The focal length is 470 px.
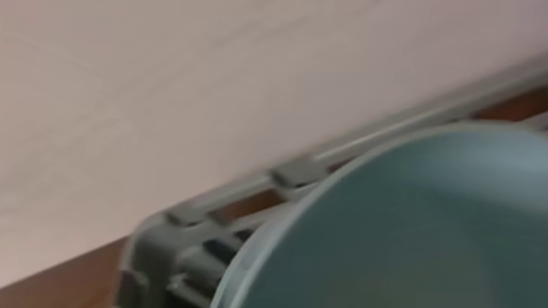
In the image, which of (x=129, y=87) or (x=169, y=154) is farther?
(x=169, y=154)

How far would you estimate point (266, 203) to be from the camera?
317 mm

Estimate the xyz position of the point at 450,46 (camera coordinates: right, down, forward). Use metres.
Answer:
(0.114, -0.070, 0.337)

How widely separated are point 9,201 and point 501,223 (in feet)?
1.652

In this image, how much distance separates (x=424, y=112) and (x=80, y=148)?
0.996 ft

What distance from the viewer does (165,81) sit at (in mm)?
358

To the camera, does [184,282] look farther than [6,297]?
No

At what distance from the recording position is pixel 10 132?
15.81 inches

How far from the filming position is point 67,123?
1.289 feet

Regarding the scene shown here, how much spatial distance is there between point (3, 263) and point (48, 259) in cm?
8.2

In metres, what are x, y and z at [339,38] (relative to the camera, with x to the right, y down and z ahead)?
(0.042, -0.077, 0.331)

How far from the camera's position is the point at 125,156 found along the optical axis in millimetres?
427

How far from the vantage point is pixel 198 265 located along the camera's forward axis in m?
0.372

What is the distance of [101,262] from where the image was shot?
0.541 metres

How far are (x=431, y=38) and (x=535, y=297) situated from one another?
0.733 feet

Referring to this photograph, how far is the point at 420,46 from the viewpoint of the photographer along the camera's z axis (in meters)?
0.337

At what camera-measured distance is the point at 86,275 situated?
546mm

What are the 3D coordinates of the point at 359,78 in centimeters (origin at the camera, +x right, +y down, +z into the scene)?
(5.9, -5.4, 35.7)

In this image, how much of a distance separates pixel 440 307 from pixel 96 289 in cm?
46.8

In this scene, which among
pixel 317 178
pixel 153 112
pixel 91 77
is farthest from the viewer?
pixel 153 112

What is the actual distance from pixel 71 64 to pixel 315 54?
0.600 feet

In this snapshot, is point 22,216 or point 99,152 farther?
point 22,216

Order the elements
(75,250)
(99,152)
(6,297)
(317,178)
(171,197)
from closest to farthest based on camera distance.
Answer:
(317,178) → (99,152) → (171,197) → (75,250) → (6,297)
